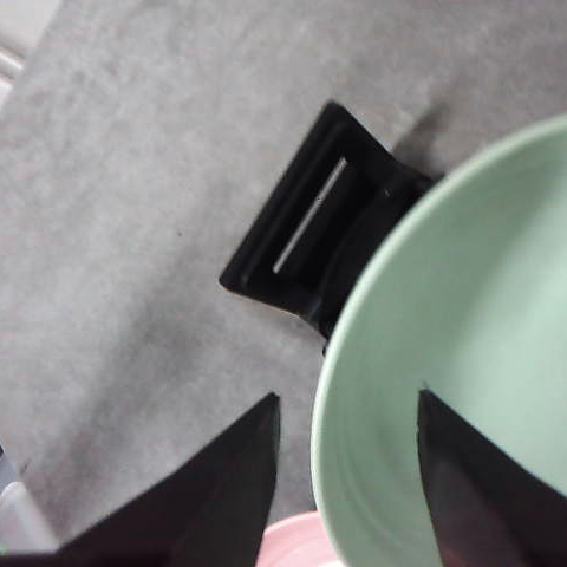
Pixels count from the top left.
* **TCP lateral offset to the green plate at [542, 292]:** right by 7.5 cm
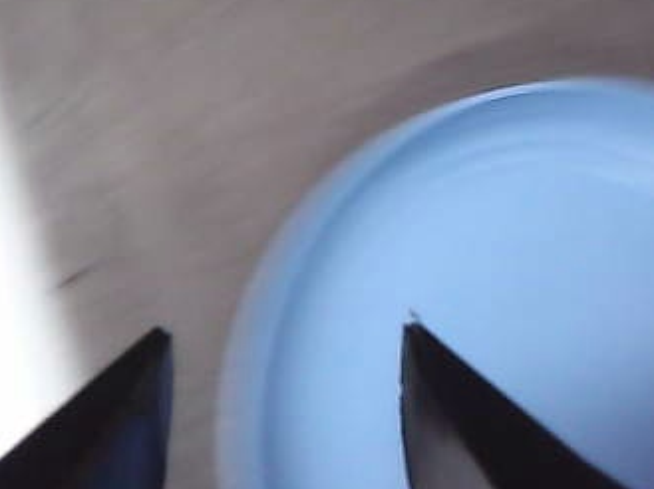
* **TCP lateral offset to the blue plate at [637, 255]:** right by 10.6 cm
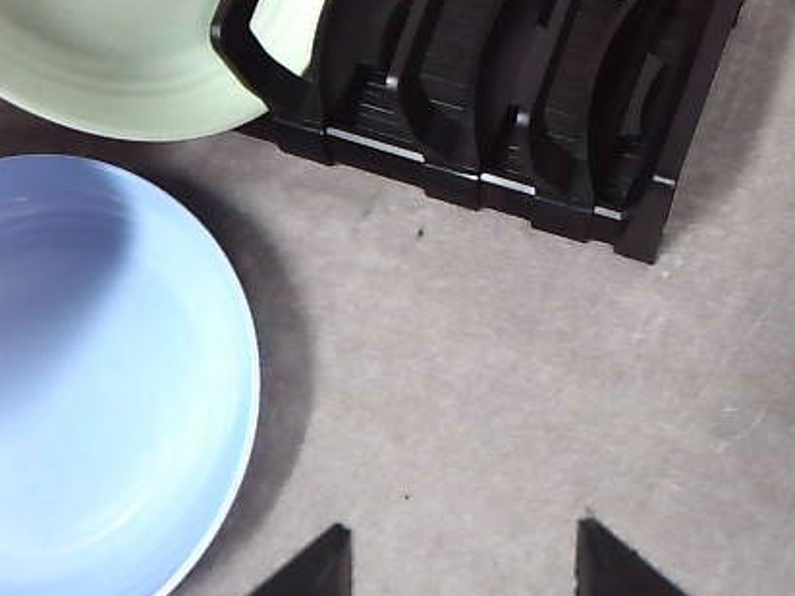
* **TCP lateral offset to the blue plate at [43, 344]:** left by 17.3 cm
